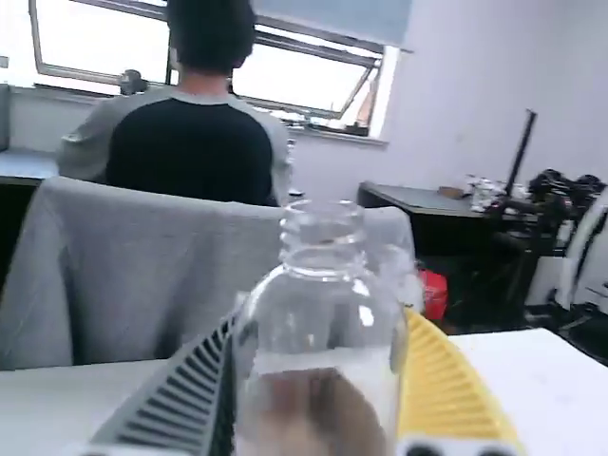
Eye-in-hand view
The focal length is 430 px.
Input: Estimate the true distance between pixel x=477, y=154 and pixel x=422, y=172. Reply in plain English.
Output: Close to 35 centimetres.
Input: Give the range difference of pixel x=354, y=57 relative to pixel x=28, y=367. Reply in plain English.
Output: Just about 171 centimetres.
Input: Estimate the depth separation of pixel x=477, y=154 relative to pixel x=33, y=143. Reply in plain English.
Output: About 68 centimetres further away.
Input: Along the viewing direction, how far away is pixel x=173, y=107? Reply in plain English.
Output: Roughly 79 centimetres.
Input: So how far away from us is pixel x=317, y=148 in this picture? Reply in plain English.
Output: Its depth is about 227 centimetres.
